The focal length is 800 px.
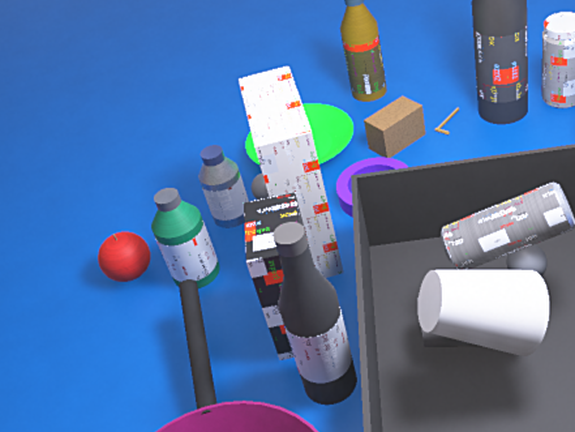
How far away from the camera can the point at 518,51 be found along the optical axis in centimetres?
109.5

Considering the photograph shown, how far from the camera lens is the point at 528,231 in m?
0.799

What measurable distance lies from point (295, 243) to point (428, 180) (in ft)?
0.940

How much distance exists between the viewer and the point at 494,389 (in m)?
0.837

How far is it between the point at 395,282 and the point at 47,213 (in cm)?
56.5

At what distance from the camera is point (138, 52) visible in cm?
157.0

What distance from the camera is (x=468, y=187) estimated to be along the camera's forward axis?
965 mm

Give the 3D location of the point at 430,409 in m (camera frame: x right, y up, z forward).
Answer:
(0.151, -0.204, 0.836)

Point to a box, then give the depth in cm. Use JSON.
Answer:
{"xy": [395, 127], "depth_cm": 114.4}

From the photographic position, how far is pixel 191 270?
3.370 feet

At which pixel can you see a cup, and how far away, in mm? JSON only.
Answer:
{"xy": [486, 308], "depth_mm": 736}

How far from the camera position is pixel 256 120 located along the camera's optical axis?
0.906 metres

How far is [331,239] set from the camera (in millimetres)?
974

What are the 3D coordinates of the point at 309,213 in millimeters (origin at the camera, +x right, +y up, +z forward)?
(26, 3, 942)

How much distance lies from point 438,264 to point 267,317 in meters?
0.240
